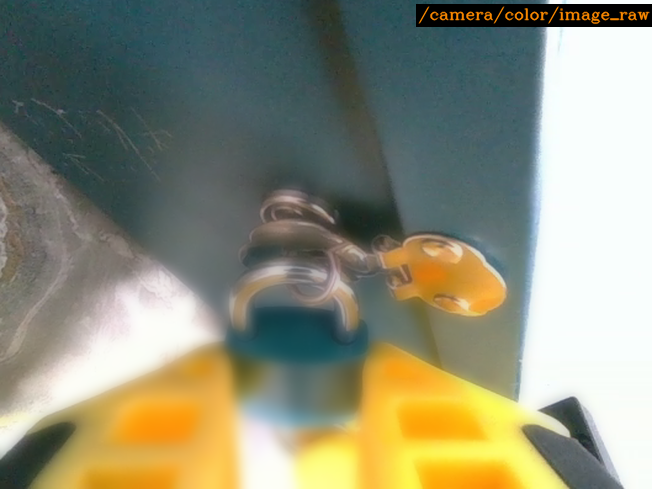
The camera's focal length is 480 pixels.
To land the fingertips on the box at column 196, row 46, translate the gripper 11 mm left, 63 mm up and 13 mm back.
